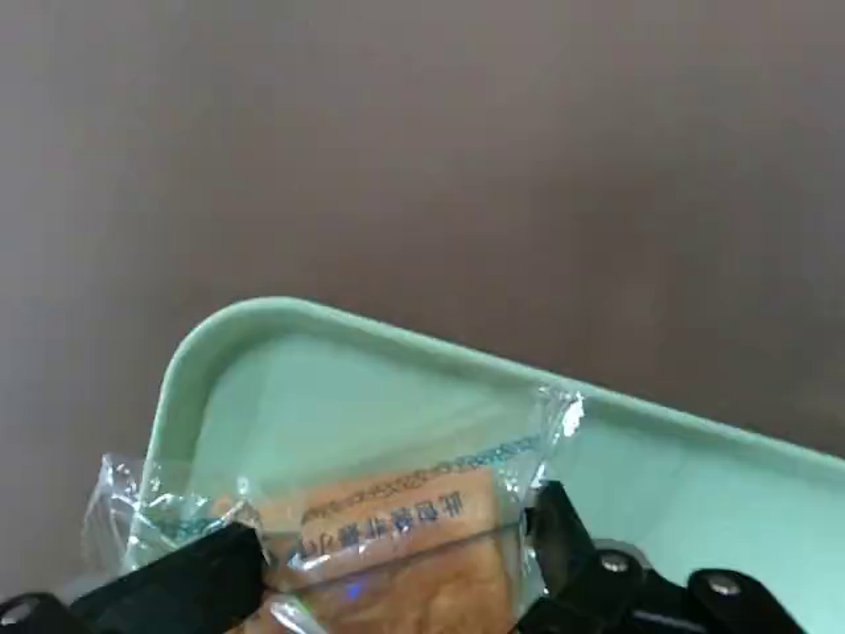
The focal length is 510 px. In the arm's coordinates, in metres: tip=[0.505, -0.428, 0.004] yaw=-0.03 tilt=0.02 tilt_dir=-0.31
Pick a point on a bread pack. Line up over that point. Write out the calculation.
Bread pack: pixel (396, 528)
Spot straight below the gripper: (397, 490)
Offset right in the image: about 0.001 m
Offset up in the image: about 0.000 m
Image right, in the arm's axes = (cos(yaw), sin(yaw)) = (cos(-0.03), sin(-0.03)) = (1.000, -0.030)
Image up, in the arm's axes = (-sin(yaw), cos(yaw)) = (0.030, 1.000)
Move = offset right * image right + offset up * image up = 0.001 * (1.000, -0.030) + 0.000 * (0.030, 1.000) = (0.001, 0.000) m
Target = tip + move = (0.505, -0.428) + (0.001, 0.000) = (0.506, -0.428) m
Length of the move = sqrt(0.001^2 + 0.000^2) = 0.001 m
Lined up already (within 0.02 m)? 0.001 < 0.02, so yes
